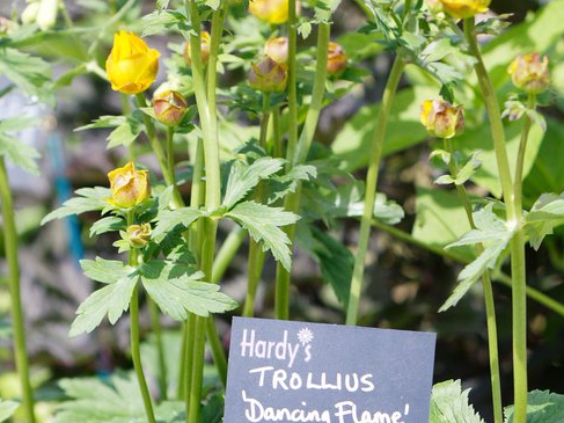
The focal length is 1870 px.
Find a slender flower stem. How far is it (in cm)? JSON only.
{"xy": [371, 186], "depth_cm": 100.2}
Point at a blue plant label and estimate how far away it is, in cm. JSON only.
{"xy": [330, 385], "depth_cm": 96.6}
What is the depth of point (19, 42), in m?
1.109
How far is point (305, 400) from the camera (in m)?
0.969
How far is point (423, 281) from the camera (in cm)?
135.8
